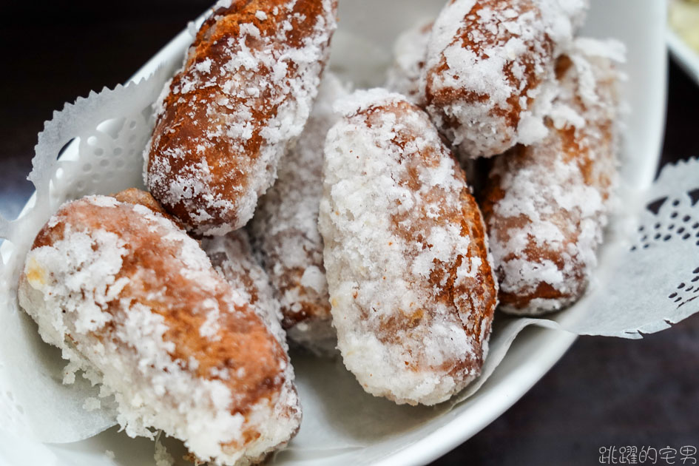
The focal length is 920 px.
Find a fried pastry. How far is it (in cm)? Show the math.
Pixel: (404, 254)
Edges: (373, 89), (430, 402)
Apparent size = sqrt((430 - 373)^2 + (402 - 89)^2) = 318 px
Actual size: about 7.0 cm
Distance from the camera = focal length * actual size / apparent size = 920 * 7.0 / 318 = 20.3 cm
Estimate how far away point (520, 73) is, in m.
0.211
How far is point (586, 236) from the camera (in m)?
0.220
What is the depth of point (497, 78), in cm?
20.8
